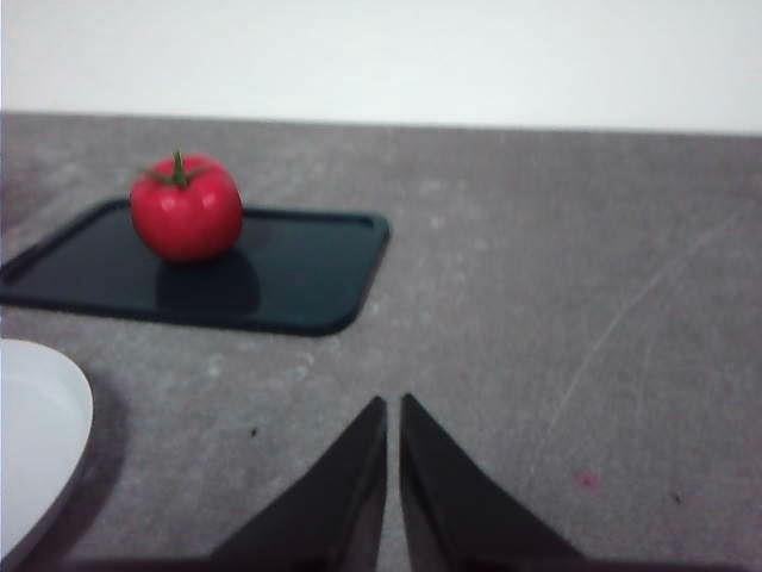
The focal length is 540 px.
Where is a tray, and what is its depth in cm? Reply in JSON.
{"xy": [297, 269], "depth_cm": 39.4}
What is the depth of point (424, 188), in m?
0.52
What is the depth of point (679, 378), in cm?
29.7
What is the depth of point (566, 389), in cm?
29.1
